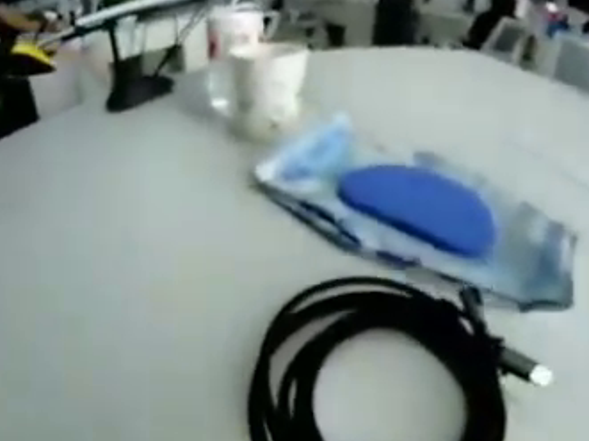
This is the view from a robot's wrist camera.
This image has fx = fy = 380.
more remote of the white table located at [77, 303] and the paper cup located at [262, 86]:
paper cup
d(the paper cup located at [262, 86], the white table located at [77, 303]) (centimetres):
21.1
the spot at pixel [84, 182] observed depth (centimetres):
29.8
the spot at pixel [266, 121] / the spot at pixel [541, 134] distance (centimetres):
35.2
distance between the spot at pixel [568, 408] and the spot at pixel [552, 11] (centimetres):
457.1
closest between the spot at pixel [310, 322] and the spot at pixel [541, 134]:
spot at pixel [310, 322]
